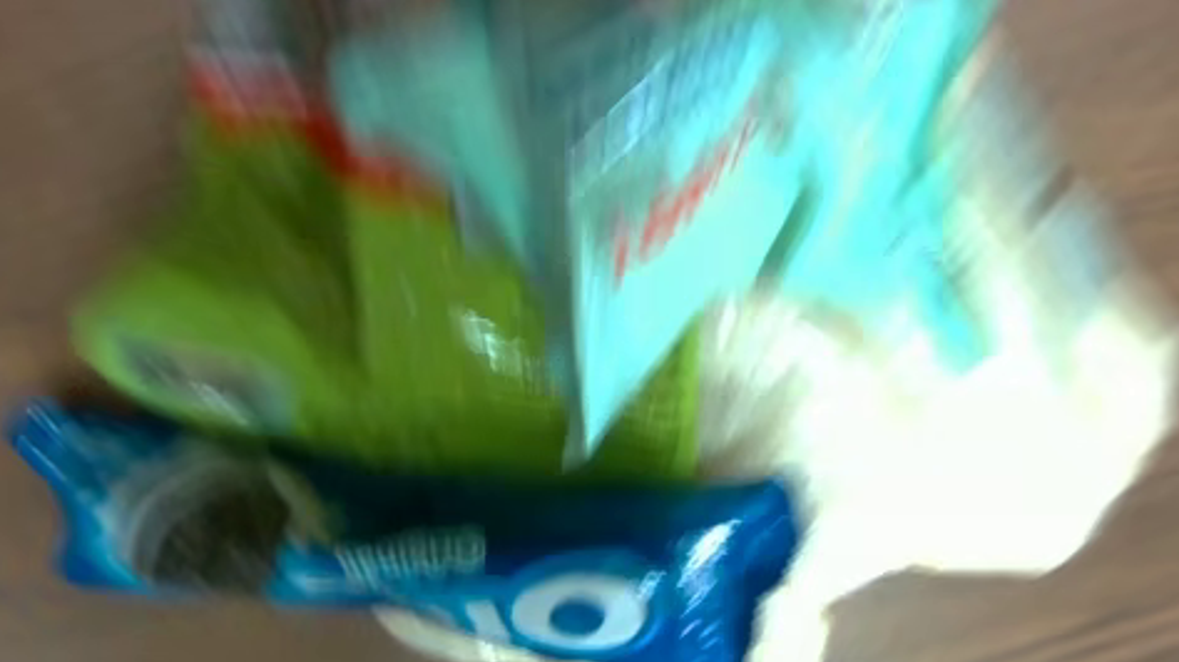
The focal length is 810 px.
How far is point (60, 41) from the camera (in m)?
0.178
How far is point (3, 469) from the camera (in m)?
0.222
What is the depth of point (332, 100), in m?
0.139
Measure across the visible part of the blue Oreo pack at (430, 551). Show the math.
Real size ≈ 16.7 cm
Opposite edges: (64, 510), (768, 589)
Apparent size = sqrt((768 - 64)^2 + (589 - 510)^2) = 708 px
